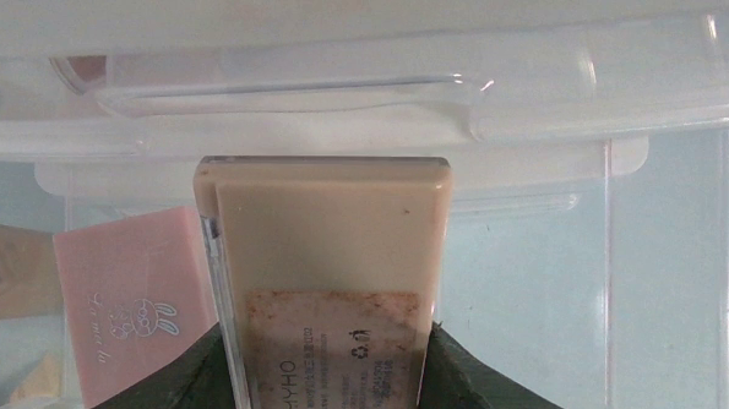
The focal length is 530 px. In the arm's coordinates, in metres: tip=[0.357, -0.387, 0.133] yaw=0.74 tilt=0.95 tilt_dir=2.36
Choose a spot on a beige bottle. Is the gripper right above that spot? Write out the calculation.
Beige bottle: at (322, 227)
Where the gripper would land: (329, 329)
Error right in the picture ≈ 0.004 m
Error up in the picture ≈ 0.021 m
Picture right, in the arm's axes = (cos(yaw), sin(yaw)) = (cos(0.74), sin(0.74)) = (0.738, 0.674)
Picture up, in the arm's axes = (-sin(yaw), cos(yaw)) = (-0.674, 0.738)
Move = error right · picture right + error up · picture up = 0.004 · (0.738, 0.674) + 0.021 · (-0.674, 0.738) = (-0.011, 0.018) m
Target = tip + move = (0.357, -0.387) + (-0.011, 0.018) = (0.346, -0.369) m
Distance to move = √((-0.011)² + 0.018²) = 0.021 m
Lined up (within 0.02 m)? 0.021 ≥ 0.02, so no
